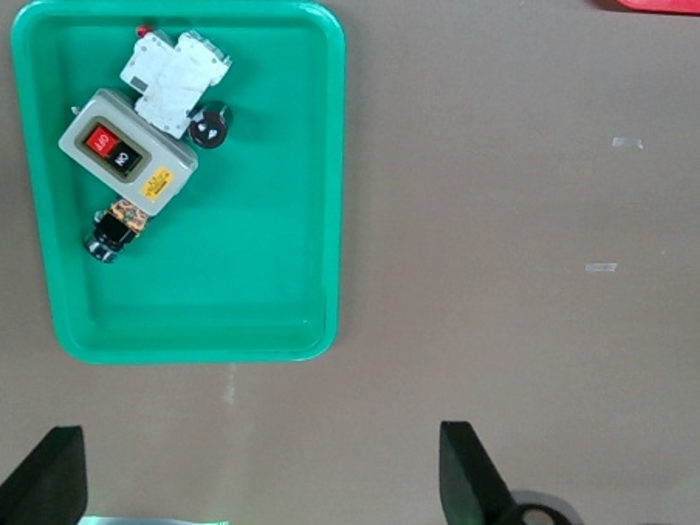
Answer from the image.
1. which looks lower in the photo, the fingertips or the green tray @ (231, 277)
The fingertips are lower in the photo.
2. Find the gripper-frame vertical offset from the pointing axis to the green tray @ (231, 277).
Move the gripper 4.2 cm down.
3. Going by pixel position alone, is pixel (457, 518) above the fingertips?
No.
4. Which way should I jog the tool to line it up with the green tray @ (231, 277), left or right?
Left, I think.
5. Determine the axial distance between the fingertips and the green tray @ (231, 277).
Approx. 41.3 cm.
